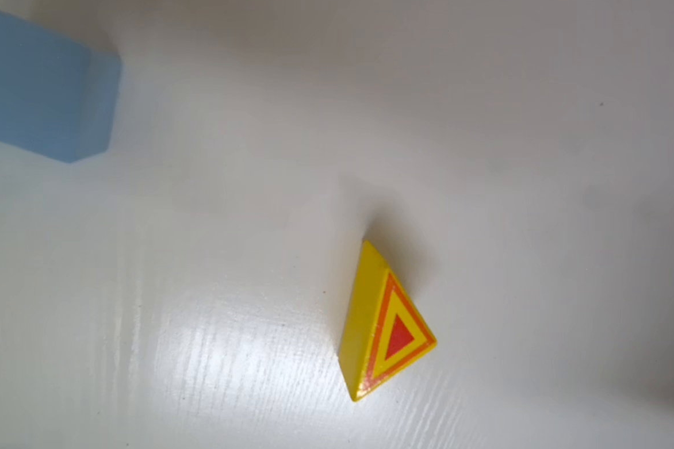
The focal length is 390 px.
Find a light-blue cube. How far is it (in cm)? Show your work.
Location: (38, 84)
Opposite edges: (15, 145), (51, 31)
Apparent size = √((51 - 15)² + (145 - 31)²) = 120 px
Actual size ≈ 3.0 cm
Depth = focal length · actual size / apparent size = 390 · 3.0 / 120 = 9.8 cm
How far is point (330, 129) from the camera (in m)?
0.138
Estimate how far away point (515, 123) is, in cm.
14.2
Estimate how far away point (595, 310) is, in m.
0.175
